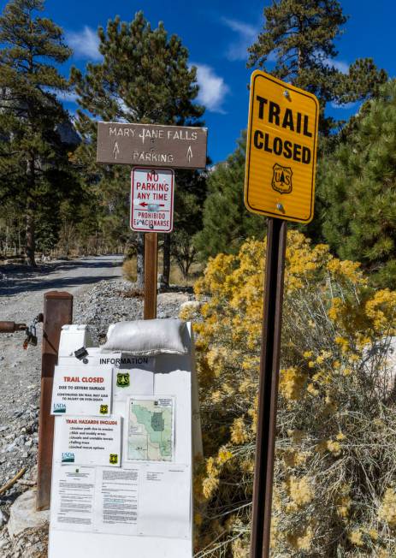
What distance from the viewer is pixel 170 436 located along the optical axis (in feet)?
6.43

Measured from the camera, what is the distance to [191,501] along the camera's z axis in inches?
74.8

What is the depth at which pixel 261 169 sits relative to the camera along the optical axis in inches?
58.8

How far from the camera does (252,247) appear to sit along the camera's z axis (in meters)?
2.91

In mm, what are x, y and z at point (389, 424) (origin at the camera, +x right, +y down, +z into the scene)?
(927, 701, 2105)

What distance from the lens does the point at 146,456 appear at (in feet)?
6.43

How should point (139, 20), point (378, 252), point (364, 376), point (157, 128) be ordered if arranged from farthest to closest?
1. point (139, 20)
2. point (378, 252)
3. point (157, 128)
4. point (364, 376)

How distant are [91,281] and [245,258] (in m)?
14.6

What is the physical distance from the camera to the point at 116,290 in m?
12.8

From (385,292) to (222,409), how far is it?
3.41 feet

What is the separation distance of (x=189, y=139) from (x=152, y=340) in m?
1.36

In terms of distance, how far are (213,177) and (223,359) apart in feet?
35.6

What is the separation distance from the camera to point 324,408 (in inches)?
82.0

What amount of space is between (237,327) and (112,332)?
0.76m

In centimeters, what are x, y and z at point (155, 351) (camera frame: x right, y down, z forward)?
(-19, 32, 192)

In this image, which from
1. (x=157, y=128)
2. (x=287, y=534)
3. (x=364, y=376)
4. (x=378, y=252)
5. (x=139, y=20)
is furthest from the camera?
(x=139, y=20)

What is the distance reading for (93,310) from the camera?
29.5ft

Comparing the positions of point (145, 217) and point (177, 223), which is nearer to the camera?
point (145, 217)

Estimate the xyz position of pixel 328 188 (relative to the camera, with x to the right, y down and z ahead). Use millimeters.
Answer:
(1811, -1249, 6023)

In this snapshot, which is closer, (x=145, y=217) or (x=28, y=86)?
(x=145, y=217)

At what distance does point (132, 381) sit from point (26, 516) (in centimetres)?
111

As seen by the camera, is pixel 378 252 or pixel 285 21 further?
pixel 285 21

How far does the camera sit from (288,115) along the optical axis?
61.5 inches
